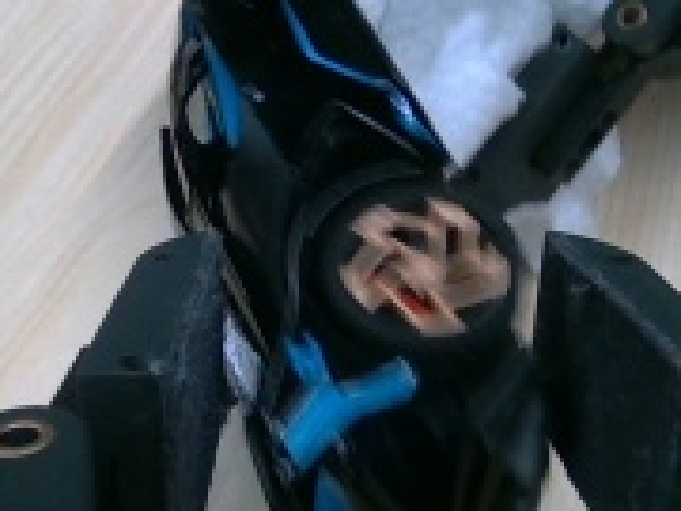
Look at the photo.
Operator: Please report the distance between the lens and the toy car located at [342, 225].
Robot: 3.5 in
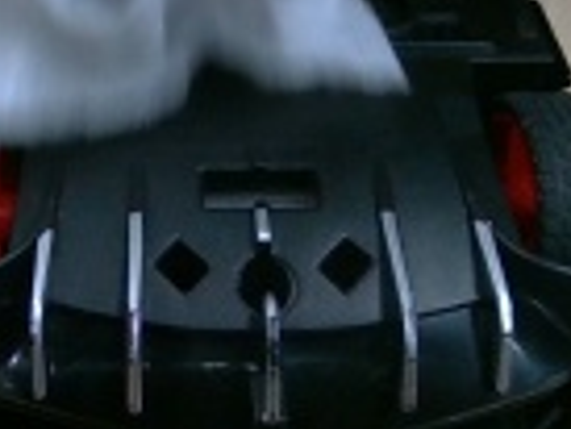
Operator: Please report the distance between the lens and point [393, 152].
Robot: 3.1 in
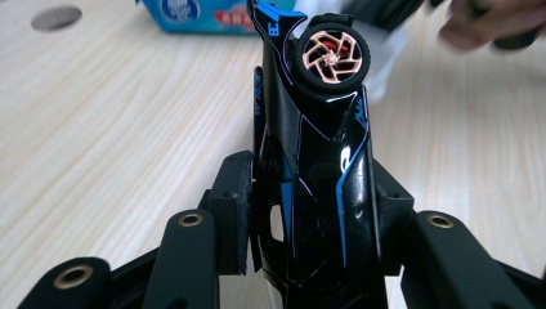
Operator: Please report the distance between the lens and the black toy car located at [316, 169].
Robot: 2.9 in
